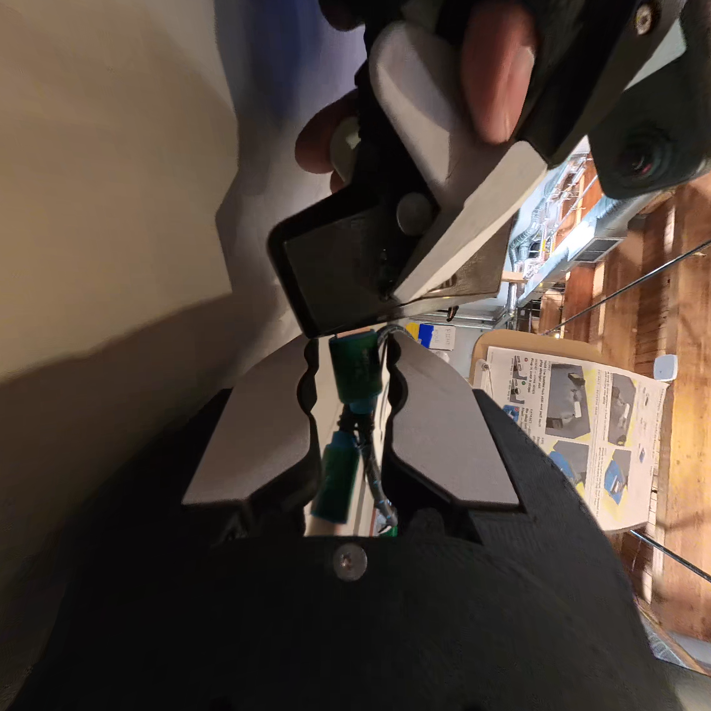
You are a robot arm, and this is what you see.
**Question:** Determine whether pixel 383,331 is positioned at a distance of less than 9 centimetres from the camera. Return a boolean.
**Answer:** false

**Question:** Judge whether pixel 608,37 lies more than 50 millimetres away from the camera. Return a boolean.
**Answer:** true

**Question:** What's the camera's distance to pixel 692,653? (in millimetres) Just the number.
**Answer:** 2390

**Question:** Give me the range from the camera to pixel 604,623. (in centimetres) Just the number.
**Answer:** 4.6

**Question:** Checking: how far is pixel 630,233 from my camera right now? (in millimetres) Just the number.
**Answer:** 4071

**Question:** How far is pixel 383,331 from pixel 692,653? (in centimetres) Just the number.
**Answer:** 425.3

